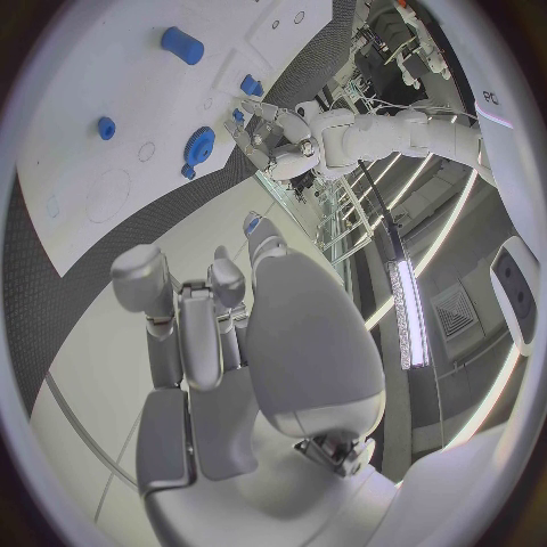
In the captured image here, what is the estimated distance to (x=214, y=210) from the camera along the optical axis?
935 millimetres

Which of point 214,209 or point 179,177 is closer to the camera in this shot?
point 179,177

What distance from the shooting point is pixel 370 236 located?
1.127 m

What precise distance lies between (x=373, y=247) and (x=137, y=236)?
9.619 ft

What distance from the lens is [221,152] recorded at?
298 mm

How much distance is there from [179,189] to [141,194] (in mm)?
104

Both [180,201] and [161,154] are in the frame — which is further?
[180,201]

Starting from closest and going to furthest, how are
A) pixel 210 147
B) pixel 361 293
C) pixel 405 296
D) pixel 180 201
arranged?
pixel 210 147, pixel 180 201, pixel 405 296, pixel 361 293

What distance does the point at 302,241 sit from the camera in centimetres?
122.8

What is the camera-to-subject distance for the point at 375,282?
80.85 inches

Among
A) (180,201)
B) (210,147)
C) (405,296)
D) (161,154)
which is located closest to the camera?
(161,154)

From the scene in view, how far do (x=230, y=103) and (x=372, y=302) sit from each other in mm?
2445

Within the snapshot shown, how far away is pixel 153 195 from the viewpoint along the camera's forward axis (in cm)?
19.5

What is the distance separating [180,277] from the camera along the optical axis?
788 millimetres

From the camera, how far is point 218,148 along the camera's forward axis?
27.6cm

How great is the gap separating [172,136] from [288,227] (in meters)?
1.088

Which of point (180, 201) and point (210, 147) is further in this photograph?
point (180, 201)

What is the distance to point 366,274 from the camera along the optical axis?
2230mm

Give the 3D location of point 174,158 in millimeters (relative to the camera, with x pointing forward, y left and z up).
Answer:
(187, 144, 141)

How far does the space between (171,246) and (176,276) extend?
144mm

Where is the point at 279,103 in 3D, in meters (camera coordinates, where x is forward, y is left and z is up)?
(0.305, -0.030, 0.352)

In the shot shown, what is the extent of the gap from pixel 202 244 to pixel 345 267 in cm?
226.1

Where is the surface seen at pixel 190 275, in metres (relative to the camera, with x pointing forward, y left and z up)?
(0.808, 0.437, -0.011)
